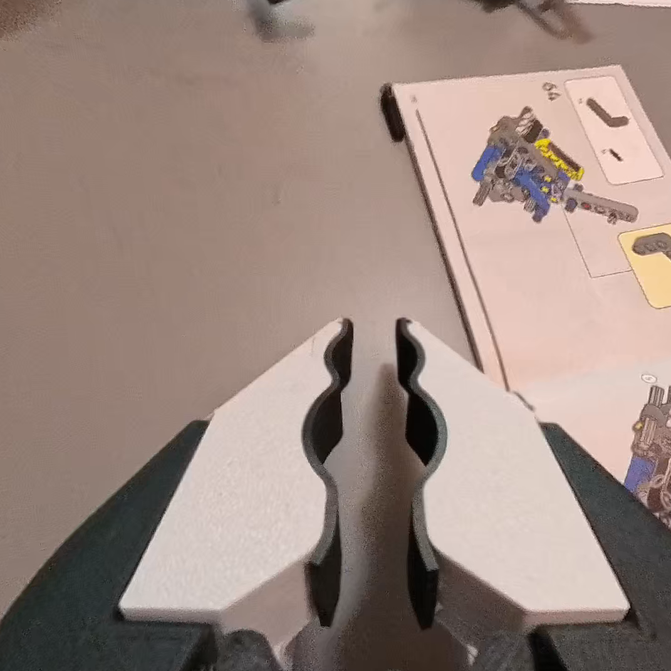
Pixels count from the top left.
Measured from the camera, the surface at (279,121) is 0.208 m away.
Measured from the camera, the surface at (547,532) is 0.069 m away.
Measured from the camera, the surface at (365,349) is 0.168 m away.
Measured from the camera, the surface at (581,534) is 0.068 m away.
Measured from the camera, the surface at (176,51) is 0.222 m away.
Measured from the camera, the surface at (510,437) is 0.087 m away.
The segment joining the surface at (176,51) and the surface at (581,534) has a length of 0.233 m.
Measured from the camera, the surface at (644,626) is 0.056 m away.
